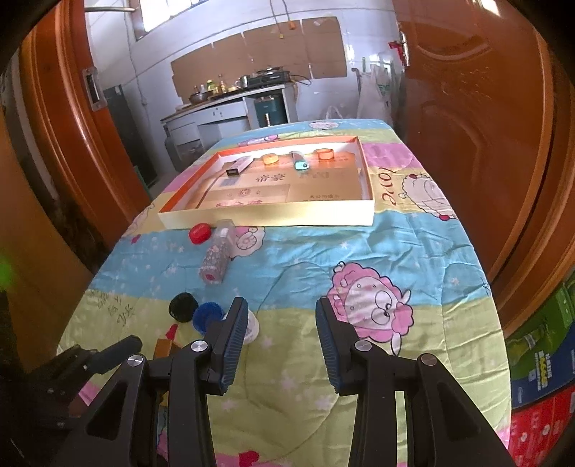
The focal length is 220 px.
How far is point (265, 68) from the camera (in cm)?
159.8
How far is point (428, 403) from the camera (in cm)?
4.4
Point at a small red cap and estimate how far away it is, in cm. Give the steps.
Position in the image: (200, 232)
Edge pixels: (190, 239), (210, 226)
Span in pixels = √((210 - 190)² + (239 - 226)²) = 24 px
Real span ≈ 3.1 cm
Distance from the camera = focal length × real span / span in pixels = 220 × 3.1 / 24 = 28.4 cm
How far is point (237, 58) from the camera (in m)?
1.542
